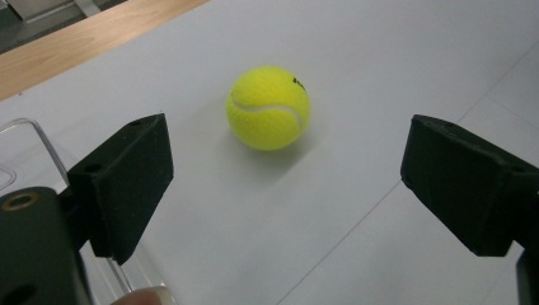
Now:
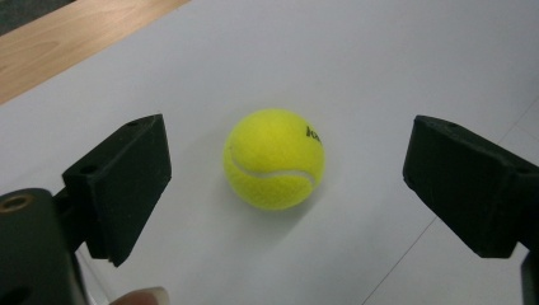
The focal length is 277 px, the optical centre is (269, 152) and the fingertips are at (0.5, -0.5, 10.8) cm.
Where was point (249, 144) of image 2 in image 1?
[247, 86]
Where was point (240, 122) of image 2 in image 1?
[240, 76]
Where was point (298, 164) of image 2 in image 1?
[285, 100]
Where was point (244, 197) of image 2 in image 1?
[242, 134]
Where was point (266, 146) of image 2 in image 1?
[259, 86]
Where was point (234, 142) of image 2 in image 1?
[235, 89]
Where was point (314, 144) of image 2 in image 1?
[300, 89]
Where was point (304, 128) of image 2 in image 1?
[291, 78]
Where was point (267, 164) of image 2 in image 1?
[261, 100]
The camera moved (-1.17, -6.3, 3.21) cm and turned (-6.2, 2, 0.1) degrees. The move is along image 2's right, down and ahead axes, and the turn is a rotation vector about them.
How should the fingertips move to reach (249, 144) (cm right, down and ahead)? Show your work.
In image 1: (247, 86)
Lens distortion: small
With the camera's turn undone = (247, 86) rotated by (6.2, -2, -0.1) degrees = (236, 53)
Shift in y = 53 − 144 = -91 px
Pixels from centre = 53 − 152 = -99 px
Depth = (focal length × move down − pixels from centre × move ahead) ÷ shift = (277 × (-6.3) − (-99) × 3.21) ÷ (-91) = (-1745.1 − (-317.79)) ÷ (-91) = -1427.31 ÷ (-91) = 15.7 cm
Right of the camera = (x − centre x) × depth ÷ focal length = (249 − 269) × 15.7 ÷ 277 = -1.1 cm
Down from the camera = (y − centre y) × depth ÷ focal length = (144 − 152) × 15.7 ÷ 277 = -0.5 cm
Offset = (right, down, depth) − fingertips = (-1.1, -0.5, 15.7) − (0.5, -0.5, 10.8) = (-1.6, 0.0, 4.9) cm
Is that point where the fingertips would close? no
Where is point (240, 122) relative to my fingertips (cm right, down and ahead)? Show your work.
In image 1: (240, 76)
Lens distortion: small
With the camera's turn undone = (240, 76) rotated by (6.2, -2, -0.1) degrees = (229, 42)
Shift in y = 42 − 122 = -80 px
Pixels from centre = 42 − 152 = -110 px
Depth = (focal length × move down − pixels from centre × move ahead) ÷ shift = (277 × (-6.3) − (-110) × 3.21) ÷ (-80) = (-1745.1 − (-353.1)) ÷ (-80) = -1392 ÷ (-80) = 17.4 cm
Right of the camera = (x − centre x) × depth ÷ focal length = (240 − 269) × 17.4 ÷ 277 = -1.8 cm
Down from the camera = (y − centre y) × depth ÷ focal length = (122 − 152) × 17.4 ÷ 277 = -1.9 cm
Offset = (right, down, depth) − fingertips = (-1.8, -1.9, 17.4) − (0.5, -0.5, 10.8) = (-2.3, -1.4, 6.6) cm
Is that point where the fingertips would close? no
